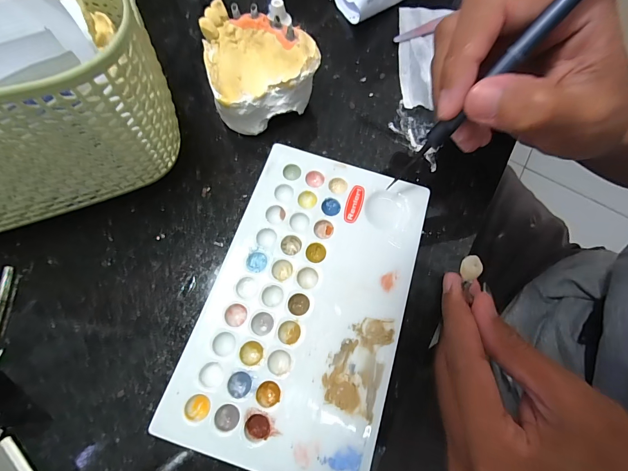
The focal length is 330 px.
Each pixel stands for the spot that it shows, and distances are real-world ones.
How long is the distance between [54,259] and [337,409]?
161mm

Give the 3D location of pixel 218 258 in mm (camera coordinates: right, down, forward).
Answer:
(-50, 12, 178)

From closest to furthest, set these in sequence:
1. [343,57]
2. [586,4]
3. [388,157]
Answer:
[586,4]
[388,157]
[343,57]

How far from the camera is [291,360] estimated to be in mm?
152

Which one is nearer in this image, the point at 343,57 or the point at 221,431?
the point at 221,431

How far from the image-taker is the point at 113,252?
179mm

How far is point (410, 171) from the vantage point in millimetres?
201

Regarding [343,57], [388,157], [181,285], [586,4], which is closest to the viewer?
[586,4]

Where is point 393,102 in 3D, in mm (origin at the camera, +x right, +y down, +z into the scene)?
(54, -90, 218)

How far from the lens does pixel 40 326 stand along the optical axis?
6.50 inches

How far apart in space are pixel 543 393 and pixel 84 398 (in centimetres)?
20.8

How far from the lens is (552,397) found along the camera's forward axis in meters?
0.139

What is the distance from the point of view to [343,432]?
0.458 ft

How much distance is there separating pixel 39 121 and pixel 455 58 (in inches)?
6.26

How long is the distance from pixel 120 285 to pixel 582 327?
39.8 centimetres

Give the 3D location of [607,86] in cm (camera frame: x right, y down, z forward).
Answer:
(12.7, -6.5, 13.4)

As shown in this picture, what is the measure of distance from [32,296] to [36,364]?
1.33 inches

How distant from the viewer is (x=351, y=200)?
180 millimetres

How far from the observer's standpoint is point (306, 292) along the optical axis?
0.162 meters

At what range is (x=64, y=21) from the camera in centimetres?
13.2

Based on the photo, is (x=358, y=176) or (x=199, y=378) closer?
(x=199, y=378)

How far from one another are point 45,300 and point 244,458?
12.4 cm

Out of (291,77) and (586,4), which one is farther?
(291,77)
